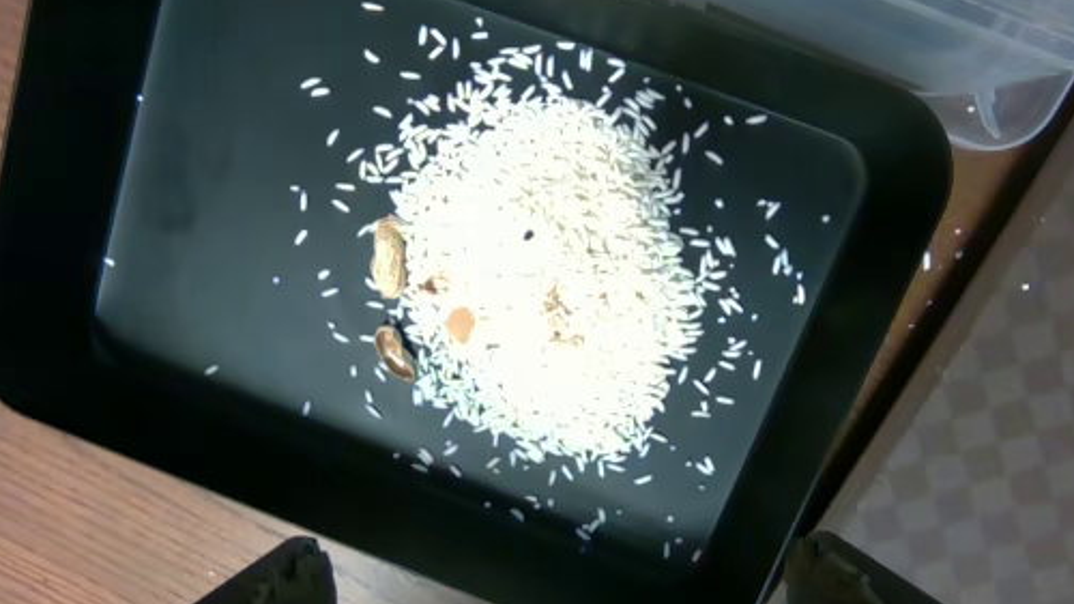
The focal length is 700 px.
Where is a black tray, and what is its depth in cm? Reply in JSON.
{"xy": [102, 336], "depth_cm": 26.8}
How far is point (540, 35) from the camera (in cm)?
23.0
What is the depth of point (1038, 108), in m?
0.214
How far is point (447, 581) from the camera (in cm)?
22.6
